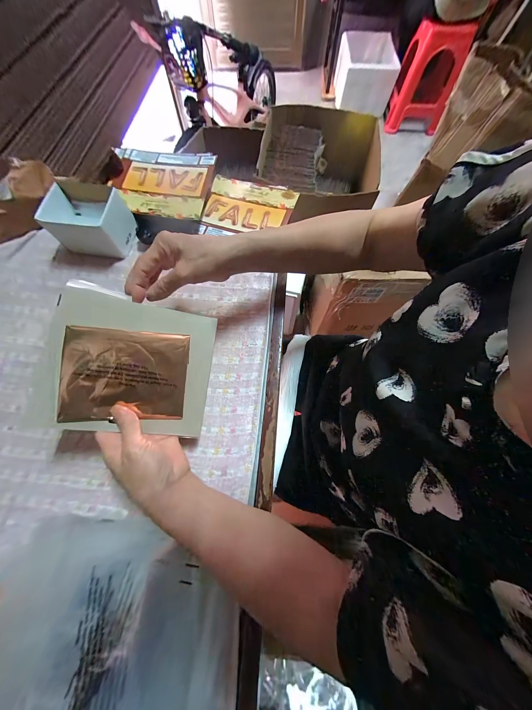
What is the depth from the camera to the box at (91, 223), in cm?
42.8
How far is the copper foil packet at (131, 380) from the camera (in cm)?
28.9
